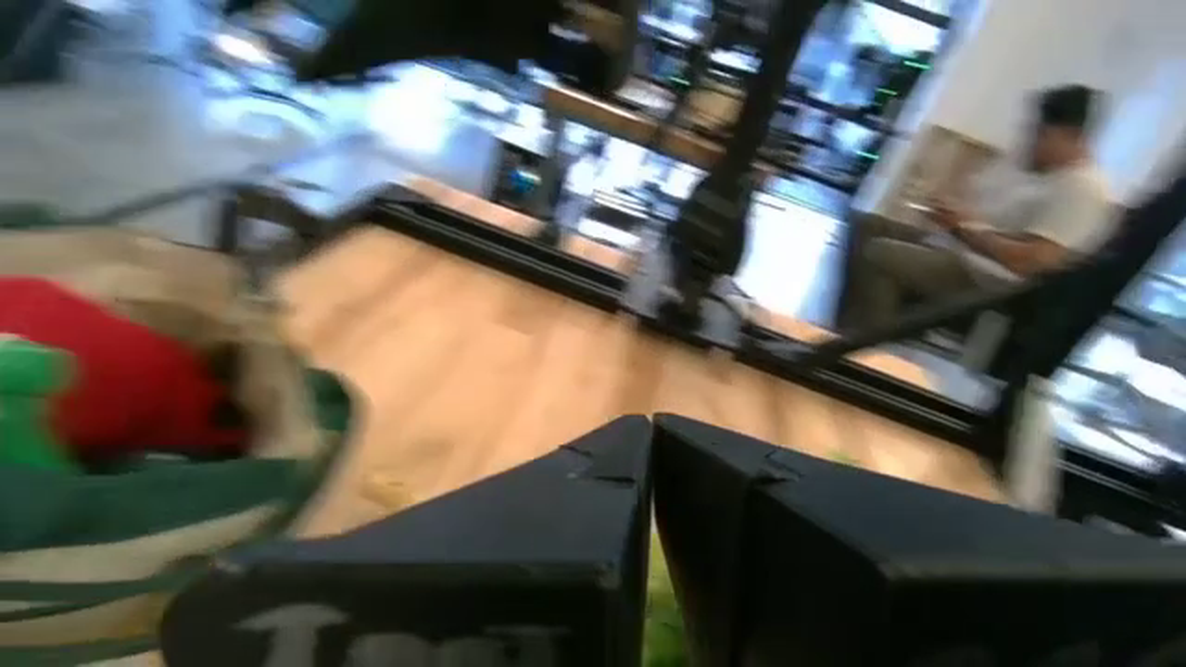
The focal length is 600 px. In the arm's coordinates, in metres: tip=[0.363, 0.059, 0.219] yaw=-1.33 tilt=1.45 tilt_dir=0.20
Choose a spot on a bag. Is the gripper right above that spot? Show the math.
Bag: pixel (108, 536)
Spot straight below the gripper: below the picture
Gap right in the picture ≈ -0.131 m
Gap up in the picture ≈ 0.044 m
Picture right, in the arm's axes = (cos(yaw), sin(yaw)) = (cos(-1.33), sin(-1.33)) = (0.238, -0.971)
Picture up, in the arm's axes = (-sin(yaw), cos(yaw)) = (0.971, 0.238)
Move = gap right × picture right + gap up × picture up = -0.131 × (0.238, -0.971) + 0.044 × (0.971, 0.238) = (0.012, 0.138) m
Target = tip + move = (0.363, 0.059) + (0.012, 0.138) = (0.375, 0.197) m
Length of the move = √(0.012² + 0.138²) = 0.139 m
Lined up (within 0.02 m)? 0.139 ≥ 0.02, so no
